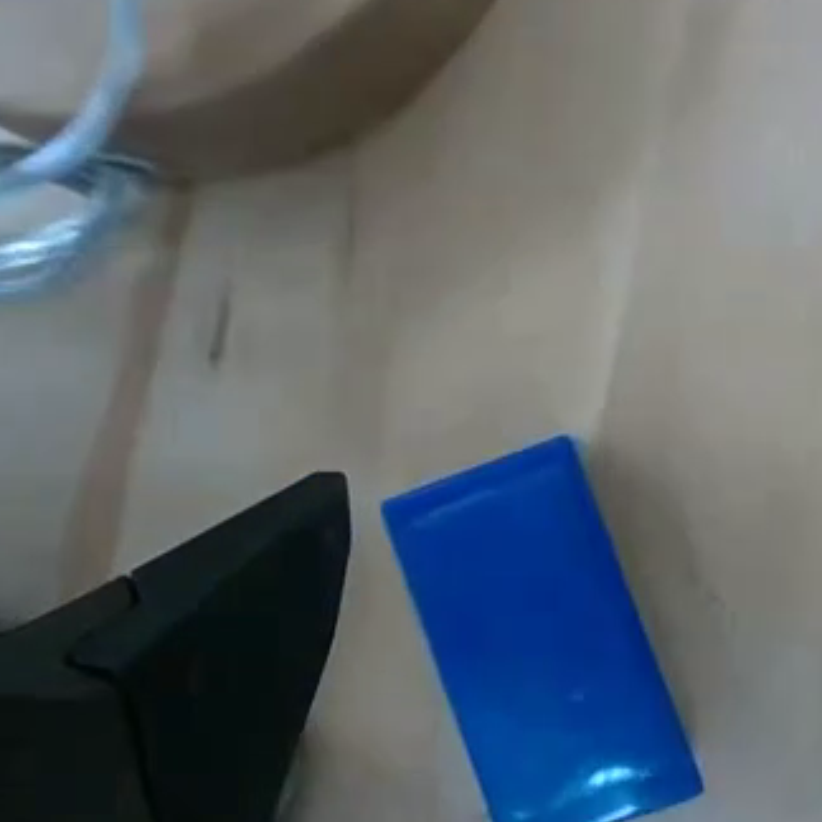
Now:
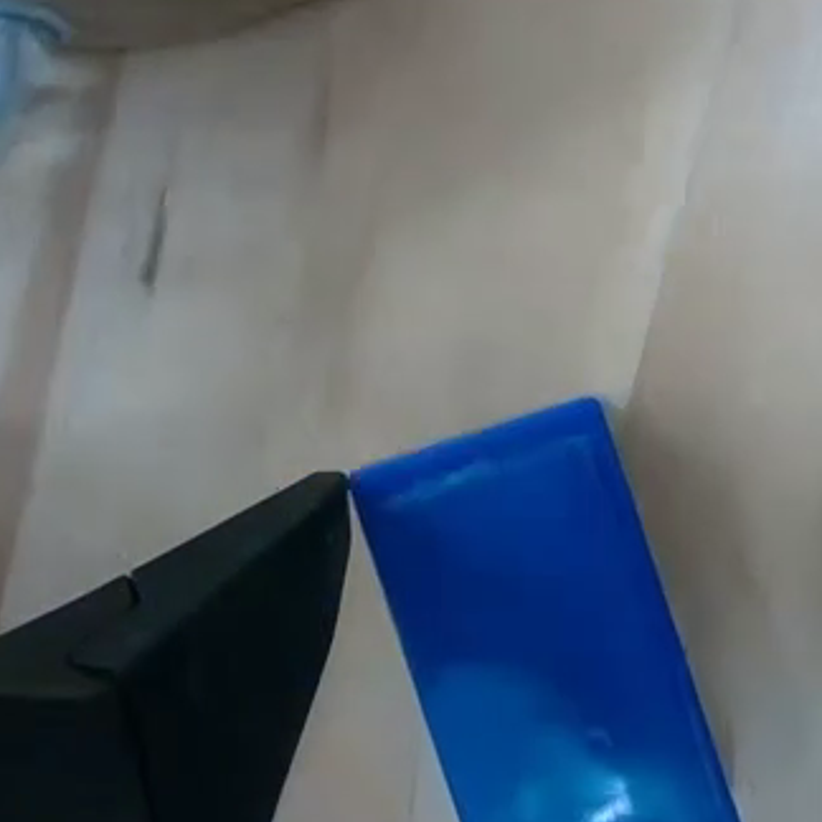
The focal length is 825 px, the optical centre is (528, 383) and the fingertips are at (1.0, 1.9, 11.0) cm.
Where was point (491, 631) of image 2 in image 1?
[495, 626]
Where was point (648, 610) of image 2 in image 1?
[618, 609]
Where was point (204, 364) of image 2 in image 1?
[261, 424]
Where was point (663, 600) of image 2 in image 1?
[630, 599]
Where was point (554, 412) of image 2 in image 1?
[535, 449]
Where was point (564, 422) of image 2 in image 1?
[543, 456]
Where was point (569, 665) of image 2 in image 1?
[558, 652]
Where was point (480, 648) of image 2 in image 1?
[488, 640]
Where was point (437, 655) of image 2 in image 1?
[454, 647]
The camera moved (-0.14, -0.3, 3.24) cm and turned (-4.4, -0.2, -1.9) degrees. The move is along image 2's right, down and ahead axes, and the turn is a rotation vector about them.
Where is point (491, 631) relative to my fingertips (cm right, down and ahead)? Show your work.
Match in image 1: (495, 626)
Lens distortion: small
With the camera's turn undone = (495, 626) rotated by (4.4, 0.2, 1.9) degrees = (492, 557)
Disparity in y = 557 - 631 = -74 px
Pixels from centre = 557 - 383 = 174 px
Depth = (focal length * move down - pixels from centre * move ahead) / disparity = (825 * (-0.3) - 174 * 3.24) / (-74) = (-247.5 - 563.76) / (-74) = -811.26 / (-74) = 11.0 cm
Right of the camera = (x - centre x) * depth / focal length = (491 - 528) * 11.0 / 825 = -0.5 cm
Down from the camera = (y - centre y) * depth / focal length = (631 - 383) * 11.0 / 825 = 3.3 cm
From the fingertips = (right, down, depth) - fingertips = (-0.5, 3.3, 11.0) - (1.0, 1.9, 11.0) = (-1.5, 1.4, 0.0) cm
Between the fingers? maybe
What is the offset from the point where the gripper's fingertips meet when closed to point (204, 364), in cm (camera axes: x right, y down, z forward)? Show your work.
Match in image 1: (261, 424)
Lens distortion: small
With the camera's turn undone = (261, 424) rotated by (4.4, 0.2, 1.9) degrees = (264, 352)
Disparity in x = 264 - 204 = 60 px
Pixels from centre = 264 - 528 = -264 px
Depth = (focal length * move right - pixels from centre * move ahead) / disparity = (825 * (-0.14) - (-264) * 3.24) / 60 = (-115.5 - (-855.36)) / 60 = 739.86 / 60 = 12.3 cm
Right of the camera = (x - centre x) * depth / focal length = (204 - 528) * 12.3 / 825 = -4.8 cm
Down from the camera = (y - centre y) * depth / focal length = (364 - 383) * 12.3 / 825 = -0.3 cm
From the fingertips = (right, down, depth) - fingertips = (-4.8, -0.3, 12.3) - (1.0, 1.9, 11.0) = (-5.8, -2.2, 1.3) cm
Between the fingers? no
